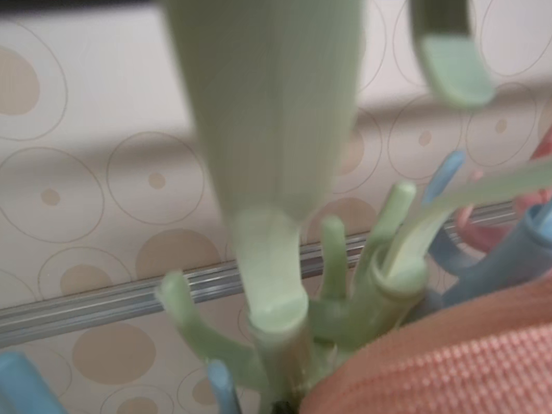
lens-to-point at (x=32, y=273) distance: 42 centimeters
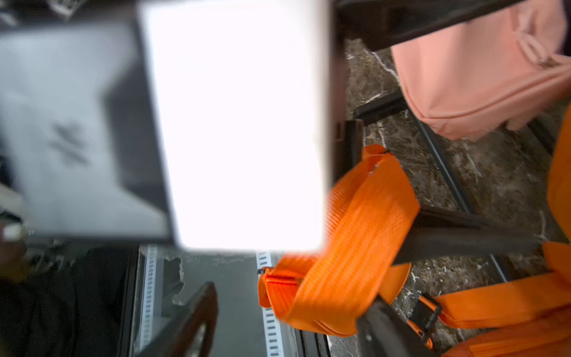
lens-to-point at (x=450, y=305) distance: 33 centimeters
